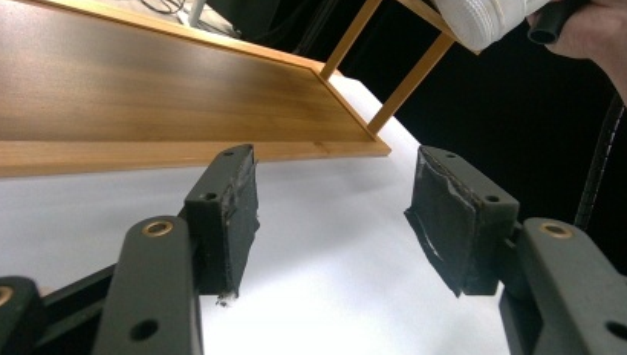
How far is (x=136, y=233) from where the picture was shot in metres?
0.07

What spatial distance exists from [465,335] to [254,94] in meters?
0.35

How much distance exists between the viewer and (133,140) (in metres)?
0.25

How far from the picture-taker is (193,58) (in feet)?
1.27

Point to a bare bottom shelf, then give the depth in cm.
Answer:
(146, 107), 28.5 cm

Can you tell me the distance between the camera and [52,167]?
20.2cm

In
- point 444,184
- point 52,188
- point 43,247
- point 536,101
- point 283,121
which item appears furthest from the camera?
point 536,101

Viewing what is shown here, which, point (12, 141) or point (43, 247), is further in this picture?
point (12, 141)

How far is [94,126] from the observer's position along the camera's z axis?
0.24 meters

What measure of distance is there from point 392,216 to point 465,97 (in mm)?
1019

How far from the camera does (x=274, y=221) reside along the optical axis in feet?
0.93

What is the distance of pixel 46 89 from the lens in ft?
0.79

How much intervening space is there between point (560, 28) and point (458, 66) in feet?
3.50

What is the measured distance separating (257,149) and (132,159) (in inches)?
4.66

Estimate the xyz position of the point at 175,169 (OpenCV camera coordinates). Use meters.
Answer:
(-0.109, -0.007, 0.263)

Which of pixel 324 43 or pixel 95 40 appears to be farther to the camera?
pixel 324 43

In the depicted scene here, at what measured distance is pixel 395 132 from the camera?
0.61 metres

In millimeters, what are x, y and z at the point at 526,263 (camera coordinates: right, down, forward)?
(43, 18, 67)
